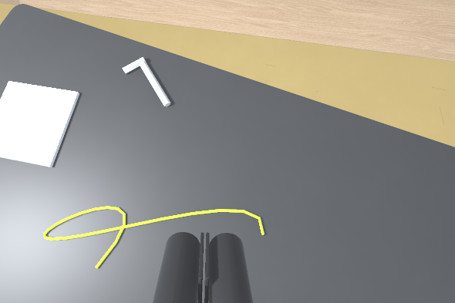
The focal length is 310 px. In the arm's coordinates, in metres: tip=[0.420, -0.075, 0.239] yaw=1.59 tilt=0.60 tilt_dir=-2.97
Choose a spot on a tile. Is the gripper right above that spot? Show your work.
Tile: pixel (28, 123)
Spot straight below the gripper: (226, 246)
Offset right in the picture: about -0.235 m
Offset up in the picture: about 0.135 m
Picture right, in the arm's axes = (cos(yaw), sin(yaw)) = (cos(1.59), sin(1.59)) = (-0.019, 1.000)
Picture up, in the arm's axes = (-sin(yaw), cos(yaw)) = (-1.000, -0.019)
Move = offset right * picture right + offset up * picture up = -0.235 * (-0.019, 1.000) + 0.135 * (-1.000, -0.019) = (-0.131, -0.238) m
Goal = tip + move = (0.420, -0.075) + (-0.131, -0.238) = (0.289, -0.313) m
Distance to move = sqrt((-0.131)^2 + (-0.238)^2) = 0.272 m
Lined up (within 0.02 m)? 0.272 >= 0.02, so no
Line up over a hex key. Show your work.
Hex key: pixel (149, 77)
Spot straight below the gripper: (226, 246)
Offset right in the picture: about -0.093 m
Offset up in the picture: about 0.192 m
Picture right, in the arm's axes = (cos(yaw), sin(yaw)) = (cos(1.59), sin(1.59)) = (-0.019, 1.000)
Picture up, in the arm's axes = (-sin(yaw), cos(yaw)) = (-1.000, -0.019)
Move = offset right * picture right + offset up * picture up = -0.093 * (-0.019, 1.000) + 0.192 * (-1.000, -0.019) = (-0.190, -0.097) m
Goal = tip + move = (0.420, -0.075) + (-0.190, -0.097) = (0.230, -0.172) m
Distance to move = sqrt((-0.190)^2 + (-0.097)^2) = 0.213 m
Lined up already (within 0.02 m)? 0.213 >= 0.02, so no
